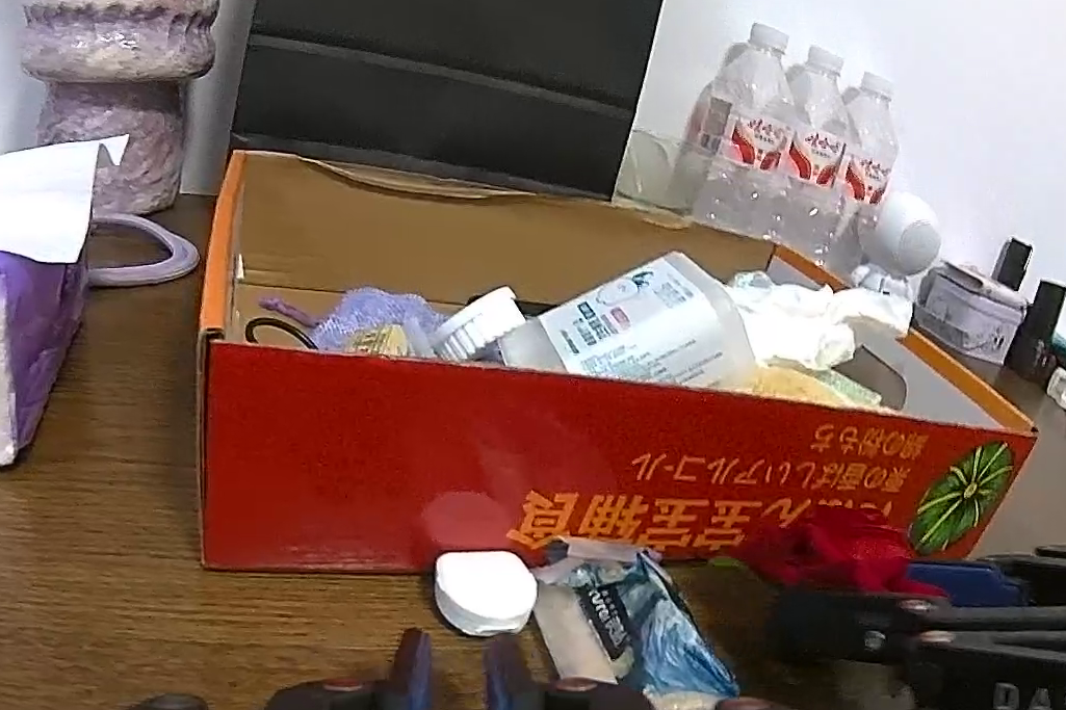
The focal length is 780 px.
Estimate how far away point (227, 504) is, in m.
0.198
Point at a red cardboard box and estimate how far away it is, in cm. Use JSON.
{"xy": [362, 468], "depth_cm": 19.9}
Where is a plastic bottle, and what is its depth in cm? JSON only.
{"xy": [632, 327], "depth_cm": 26.6}
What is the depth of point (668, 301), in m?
0.268
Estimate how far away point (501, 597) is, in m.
0.210
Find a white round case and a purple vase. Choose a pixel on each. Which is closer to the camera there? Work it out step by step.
White round case: at (484, 589), depth: about 21.2 cm
Purple vase: at (123, 21), depth: about 38.0 cm
Depths: 21.2 < 38.0
Closer to the camera: white round case
